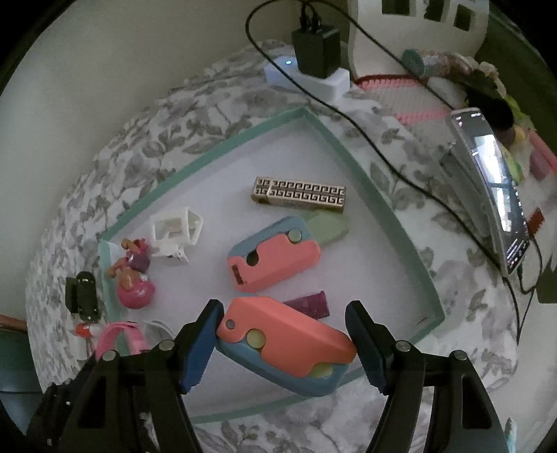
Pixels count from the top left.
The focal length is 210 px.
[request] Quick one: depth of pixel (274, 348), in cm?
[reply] Roughly 9.3 centimeters.
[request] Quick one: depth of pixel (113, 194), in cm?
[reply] Roughly 26.1 centimeters.
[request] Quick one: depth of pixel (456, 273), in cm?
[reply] Roughly 14.7 centimeters.
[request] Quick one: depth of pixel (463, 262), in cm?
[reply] Roughly 14.7 centimeters.
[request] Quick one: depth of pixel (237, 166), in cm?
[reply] Roughly 21.6 centimeters.
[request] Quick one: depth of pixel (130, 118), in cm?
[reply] Roughly 34.1 centimeters.
